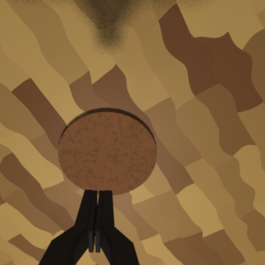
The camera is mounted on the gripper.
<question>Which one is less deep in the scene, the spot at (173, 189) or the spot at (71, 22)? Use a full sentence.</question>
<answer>Depth-wise, of the spot at (173, 189) and the spot at (71, 22), the nearer is the spot at (71, 22).</answer>
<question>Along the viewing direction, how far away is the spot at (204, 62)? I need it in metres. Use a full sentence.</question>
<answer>From the lens, the spot at (204, 62) is about 0.232 metres away.</answer>
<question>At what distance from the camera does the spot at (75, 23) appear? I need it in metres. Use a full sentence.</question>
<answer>From the viewpoint of this photo, the spot at (75, 23) is 0.211 metres away.</answer>
